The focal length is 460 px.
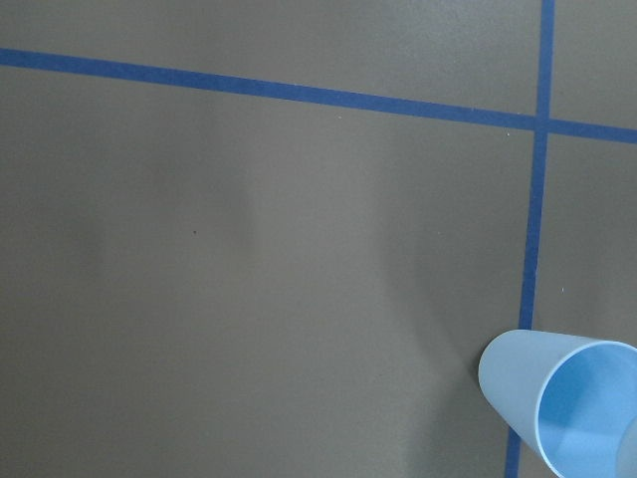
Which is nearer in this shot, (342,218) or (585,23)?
(342,218)

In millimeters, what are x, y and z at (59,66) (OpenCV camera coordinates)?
(-154, -104, 274)

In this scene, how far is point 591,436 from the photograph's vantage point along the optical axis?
26.0cm

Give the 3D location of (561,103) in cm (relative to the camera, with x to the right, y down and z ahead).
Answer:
(16.9, -9.6, 32.0)

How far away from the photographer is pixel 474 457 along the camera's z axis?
315 mm

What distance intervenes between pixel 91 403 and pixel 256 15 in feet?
0.85

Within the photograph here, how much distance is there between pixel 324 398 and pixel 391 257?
0.334 ft

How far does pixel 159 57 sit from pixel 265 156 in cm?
8.7

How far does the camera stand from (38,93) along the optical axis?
0.894ft

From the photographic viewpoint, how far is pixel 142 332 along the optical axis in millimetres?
283

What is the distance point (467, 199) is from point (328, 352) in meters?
0.14

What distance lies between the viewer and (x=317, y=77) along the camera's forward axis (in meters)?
0.30

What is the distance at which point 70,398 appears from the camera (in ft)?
0.91

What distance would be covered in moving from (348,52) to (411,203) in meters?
0.11

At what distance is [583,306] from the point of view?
32.5cm

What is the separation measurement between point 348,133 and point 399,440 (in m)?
0.20

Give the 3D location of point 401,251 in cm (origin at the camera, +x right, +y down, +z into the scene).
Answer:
(5.5, 0.7, 30.5)

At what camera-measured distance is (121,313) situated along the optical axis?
0.922 ft

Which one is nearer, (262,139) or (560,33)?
(262,139)

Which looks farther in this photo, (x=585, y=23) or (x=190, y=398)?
(x=585, y=23)

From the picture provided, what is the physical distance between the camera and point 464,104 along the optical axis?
1.017ft
